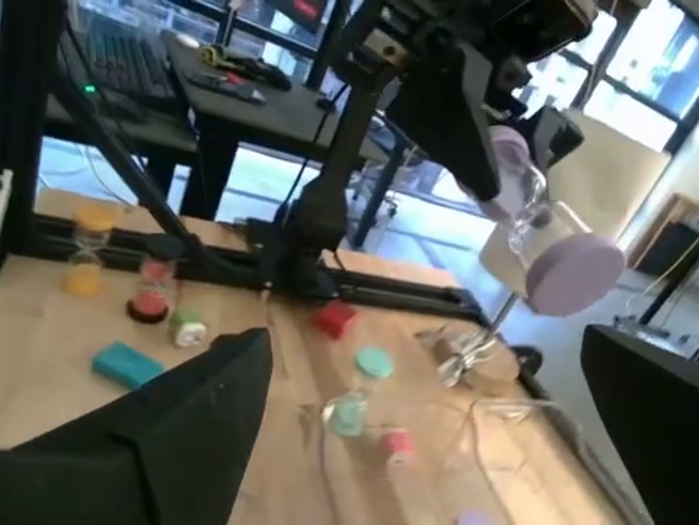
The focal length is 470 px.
[request] What distance is the spot at pixel (414, 197) from the camera at?
[reply] Roughly 13.7 feet.
[request] Estimate the distance between the camera and the spot at pixel (683, 187).
[reply] 14.3 feet or so.
[request] How far away does the spot at pixel (424, 91) sit from the point where this was shot?
[reply] I'd estimate 0.8 feet.
[request] How far away does the spot at pixel (409, 185) sit from the point where this was shot?
[reply] Estimated at 13.3 feet.
[request] Measured from the camera, is the spot at pixel (664, 136) farther than the spot at pixel (573, 226)? True or false?
[reply] True.
